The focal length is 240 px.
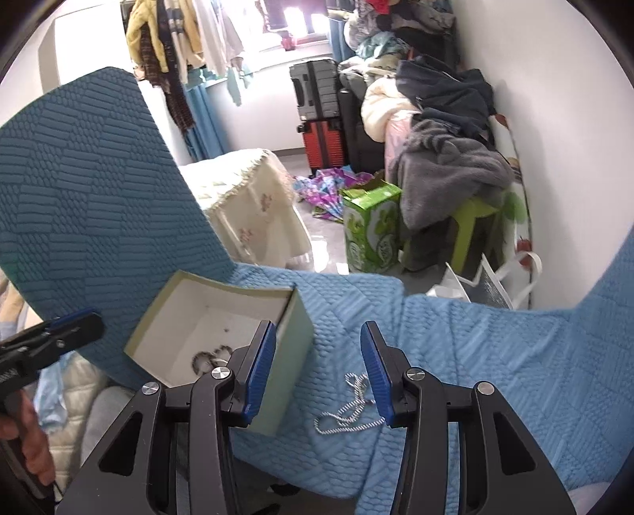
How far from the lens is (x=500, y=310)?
0.319 metres

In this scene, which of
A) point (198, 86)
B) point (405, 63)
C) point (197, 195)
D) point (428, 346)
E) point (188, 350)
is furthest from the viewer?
point (198, 86)

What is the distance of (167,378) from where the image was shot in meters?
0.337

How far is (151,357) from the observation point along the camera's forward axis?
31.5cm

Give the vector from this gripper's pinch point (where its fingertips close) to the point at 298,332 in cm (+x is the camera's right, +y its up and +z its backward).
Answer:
(-2.2, -5.2, -17.4)

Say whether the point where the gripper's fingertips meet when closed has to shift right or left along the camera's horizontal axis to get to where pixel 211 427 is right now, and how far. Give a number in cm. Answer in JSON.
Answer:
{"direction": "left", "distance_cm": 2.9}

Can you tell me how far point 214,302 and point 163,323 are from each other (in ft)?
0.344

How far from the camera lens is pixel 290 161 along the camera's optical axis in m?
2.049

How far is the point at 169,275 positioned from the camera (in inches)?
14.43

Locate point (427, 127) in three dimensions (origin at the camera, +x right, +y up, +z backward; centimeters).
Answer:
(34.4, 41.5, -59.9)

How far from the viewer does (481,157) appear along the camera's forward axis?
17.46 inches

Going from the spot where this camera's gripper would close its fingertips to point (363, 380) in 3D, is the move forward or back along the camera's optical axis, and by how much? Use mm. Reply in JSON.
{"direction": "forward", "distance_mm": 169}

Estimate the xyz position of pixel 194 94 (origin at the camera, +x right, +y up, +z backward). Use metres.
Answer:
(-1.088, 1.539, -1.603)

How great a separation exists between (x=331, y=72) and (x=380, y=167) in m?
0.646

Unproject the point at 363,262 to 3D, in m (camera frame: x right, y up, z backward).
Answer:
(0.172, 0.006, -0.852)

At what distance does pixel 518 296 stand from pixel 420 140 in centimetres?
47.9

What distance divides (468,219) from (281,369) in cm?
55.9

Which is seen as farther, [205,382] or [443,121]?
[443,121]

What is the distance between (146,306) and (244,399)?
359 mm

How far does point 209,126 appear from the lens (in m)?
1.889

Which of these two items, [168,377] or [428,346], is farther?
[168,377]

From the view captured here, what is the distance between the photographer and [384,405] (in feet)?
0.230

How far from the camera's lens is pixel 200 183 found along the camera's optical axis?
55.2 cm

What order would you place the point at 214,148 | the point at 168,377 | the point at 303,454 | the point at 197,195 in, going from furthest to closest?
the point at 214,148, the point at 197,195, the point at 168,377, the point at 303,454

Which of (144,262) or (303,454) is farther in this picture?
(144,262)

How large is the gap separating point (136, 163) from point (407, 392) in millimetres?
431

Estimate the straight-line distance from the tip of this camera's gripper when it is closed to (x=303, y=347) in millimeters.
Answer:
214
